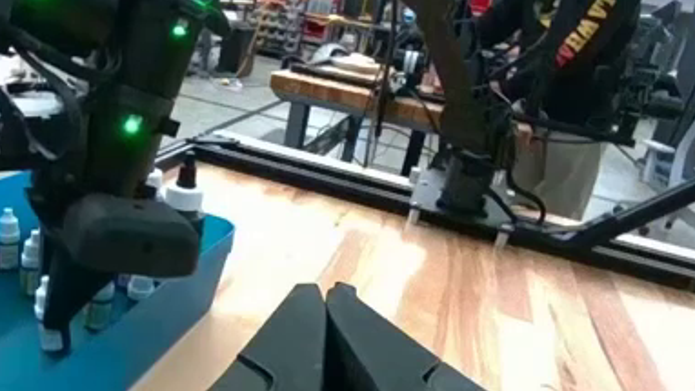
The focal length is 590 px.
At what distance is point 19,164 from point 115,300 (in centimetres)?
16.0

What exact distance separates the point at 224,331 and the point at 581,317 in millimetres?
370

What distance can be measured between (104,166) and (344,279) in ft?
1.004

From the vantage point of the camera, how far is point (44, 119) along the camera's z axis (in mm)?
293

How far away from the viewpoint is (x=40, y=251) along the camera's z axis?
376mm

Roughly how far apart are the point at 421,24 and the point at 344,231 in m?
0.246

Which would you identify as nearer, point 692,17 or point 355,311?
point 355,311

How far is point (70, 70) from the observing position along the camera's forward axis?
28.1 cm

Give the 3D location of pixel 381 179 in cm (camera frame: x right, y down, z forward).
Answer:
(4.5, -2.3, 86.0)

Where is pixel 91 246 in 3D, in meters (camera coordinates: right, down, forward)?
(-0.121, 0.024, 0.266)

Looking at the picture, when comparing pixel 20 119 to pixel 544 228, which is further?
pixel 544 228

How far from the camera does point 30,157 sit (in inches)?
11.54

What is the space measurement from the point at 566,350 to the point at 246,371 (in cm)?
52.8

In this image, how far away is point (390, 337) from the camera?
0.265ft

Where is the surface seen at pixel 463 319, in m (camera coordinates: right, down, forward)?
(0.104, 0.114, 0.552)

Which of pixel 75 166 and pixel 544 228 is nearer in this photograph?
pixel 75 166

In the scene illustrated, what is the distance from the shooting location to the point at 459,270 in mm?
661

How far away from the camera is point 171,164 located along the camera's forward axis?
768 millimetres

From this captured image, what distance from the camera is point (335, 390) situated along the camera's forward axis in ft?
0.277

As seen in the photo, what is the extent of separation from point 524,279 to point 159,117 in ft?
1.582

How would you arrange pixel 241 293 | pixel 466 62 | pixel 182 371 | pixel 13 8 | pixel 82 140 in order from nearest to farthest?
pixel 13 8, pixel 82 140, pixel 182 371, pixel 241 293, pixel 466 62

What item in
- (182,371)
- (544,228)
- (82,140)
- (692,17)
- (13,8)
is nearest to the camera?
(13,8)

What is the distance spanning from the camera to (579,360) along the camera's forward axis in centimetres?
52.8
